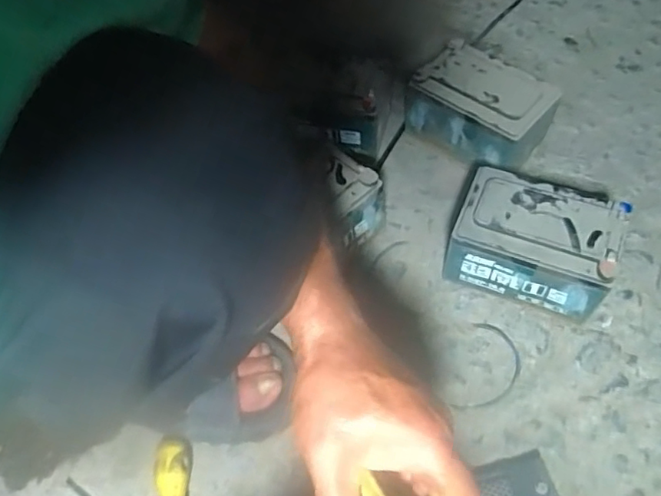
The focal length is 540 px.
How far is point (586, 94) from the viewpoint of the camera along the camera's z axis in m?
0.74

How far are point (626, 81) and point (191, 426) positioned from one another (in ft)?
2.33

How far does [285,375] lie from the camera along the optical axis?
0.54 meters

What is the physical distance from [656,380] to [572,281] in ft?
0.45

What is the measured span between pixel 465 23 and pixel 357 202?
53.8 centimetres

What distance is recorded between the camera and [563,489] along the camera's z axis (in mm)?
489

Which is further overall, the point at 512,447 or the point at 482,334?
the point at 482,334

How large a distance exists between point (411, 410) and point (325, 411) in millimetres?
44

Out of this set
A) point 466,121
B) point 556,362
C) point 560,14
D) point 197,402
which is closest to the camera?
point 197,402

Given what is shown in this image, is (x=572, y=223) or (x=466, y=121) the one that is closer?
(x=572, y=223)

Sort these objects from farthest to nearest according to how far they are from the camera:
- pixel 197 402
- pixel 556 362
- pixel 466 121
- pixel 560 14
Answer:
pixel 560 14, pixel 466 121, pixel 556 362, pixel 197 402

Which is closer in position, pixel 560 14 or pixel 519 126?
pixel 519 126

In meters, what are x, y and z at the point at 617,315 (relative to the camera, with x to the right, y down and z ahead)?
(0.298, 0.071, 0.576)

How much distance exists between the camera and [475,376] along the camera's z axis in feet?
1.80

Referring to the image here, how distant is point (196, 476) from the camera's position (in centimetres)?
50.8

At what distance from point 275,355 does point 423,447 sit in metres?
0.29

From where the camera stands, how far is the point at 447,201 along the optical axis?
0.66 metres

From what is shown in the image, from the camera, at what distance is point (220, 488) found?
50.3 centimetres

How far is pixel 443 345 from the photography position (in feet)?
1.85

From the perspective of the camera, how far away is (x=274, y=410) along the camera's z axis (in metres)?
0.52

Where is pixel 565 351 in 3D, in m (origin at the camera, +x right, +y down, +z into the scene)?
(0.237, 0.104, 0.558)

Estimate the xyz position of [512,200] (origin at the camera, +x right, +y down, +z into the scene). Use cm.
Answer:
(17.8, -4.6, 53.8)

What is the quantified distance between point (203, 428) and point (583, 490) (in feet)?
1.14
